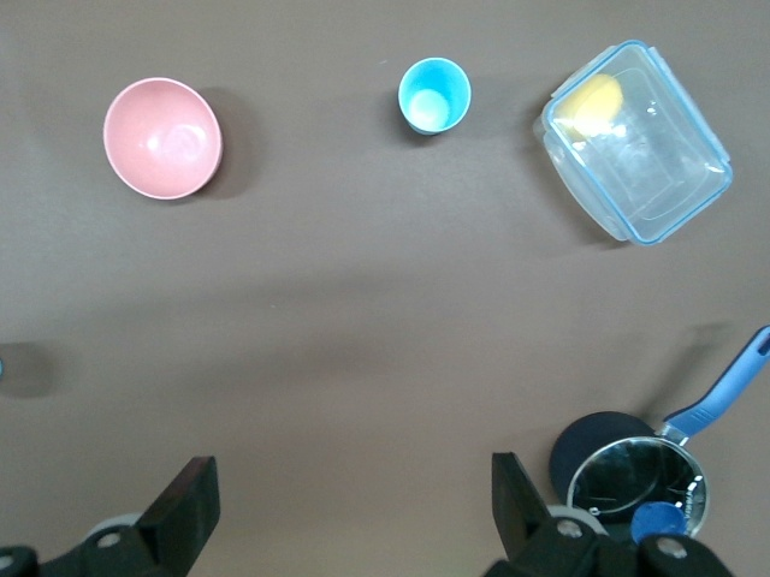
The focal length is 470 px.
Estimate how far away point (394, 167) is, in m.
0.585
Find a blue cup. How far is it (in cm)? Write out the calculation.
Pixel: (434, 89)
Edges: (419, 63), (450, 126)
Span in the image = sqrt((450 - 419)**2 + (126 - 63)**2) = 70 px
Real span ~ 8.3 cm
Depth = focal length * real span / span in the image = 470 * 8.3 / 70 = 55.7 cm
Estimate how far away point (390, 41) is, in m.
0.561
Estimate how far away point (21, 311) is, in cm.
61.8
